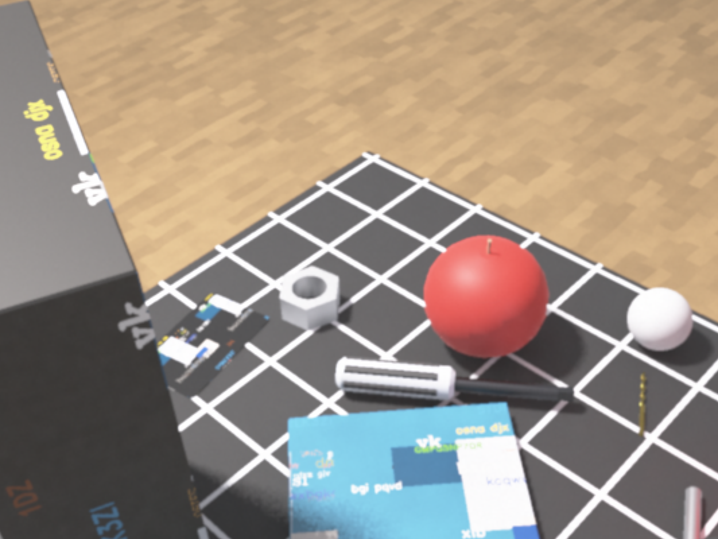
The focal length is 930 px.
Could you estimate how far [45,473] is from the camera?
10.70 inches

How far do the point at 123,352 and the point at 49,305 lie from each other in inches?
1.10

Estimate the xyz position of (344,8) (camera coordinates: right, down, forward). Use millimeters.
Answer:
(-40, -697, 2500)

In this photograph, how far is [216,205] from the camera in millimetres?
1856

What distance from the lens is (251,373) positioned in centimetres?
60.7

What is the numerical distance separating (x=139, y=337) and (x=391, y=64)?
6.811 feet

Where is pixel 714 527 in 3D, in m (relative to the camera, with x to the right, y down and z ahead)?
(0.194, 0.141, 0.507)

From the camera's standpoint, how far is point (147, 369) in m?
0.264

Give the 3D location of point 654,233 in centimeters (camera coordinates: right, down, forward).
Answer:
(54.6, -6.6, 173.4)

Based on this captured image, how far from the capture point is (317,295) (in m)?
0.660

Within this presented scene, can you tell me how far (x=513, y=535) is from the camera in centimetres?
49.5

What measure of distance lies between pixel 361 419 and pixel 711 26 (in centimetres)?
209.7

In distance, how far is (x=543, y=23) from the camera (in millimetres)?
2385

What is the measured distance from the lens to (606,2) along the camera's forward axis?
246.1 cm

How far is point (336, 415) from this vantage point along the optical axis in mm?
563

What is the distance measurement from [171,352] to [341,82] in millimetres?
1658

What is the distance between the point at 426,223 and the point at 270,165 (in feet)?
4.174
